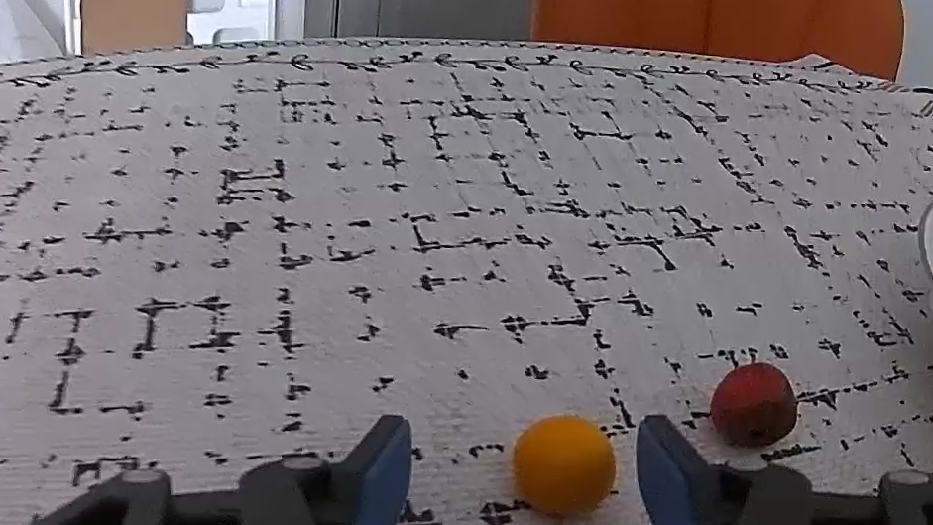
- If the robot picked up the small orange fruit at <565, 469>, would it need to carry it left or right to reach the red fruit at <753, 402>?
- right
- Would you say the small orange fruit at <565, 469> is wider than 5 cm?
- no
